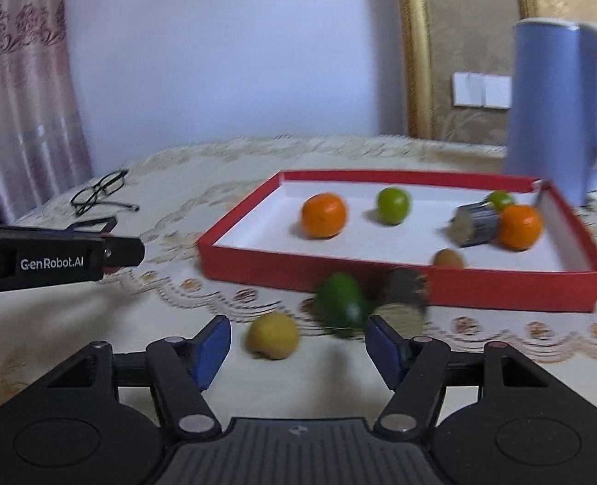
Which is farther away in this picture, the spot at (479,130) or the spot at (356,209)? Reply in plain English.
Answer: The spot at (479,130) is farther.
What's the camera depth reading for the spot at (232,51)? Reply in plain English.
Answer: Roughly 94.5 cm.
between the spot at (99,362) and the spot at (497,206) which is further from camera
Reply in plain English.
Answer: It would be the spot at (497,206).
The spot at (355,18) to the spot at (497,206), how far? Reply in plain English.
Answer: Around 82.2 cm, point to point.
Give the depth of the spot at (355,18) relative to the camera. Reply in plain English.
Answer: It's roughly 83.1 cm from the lens.
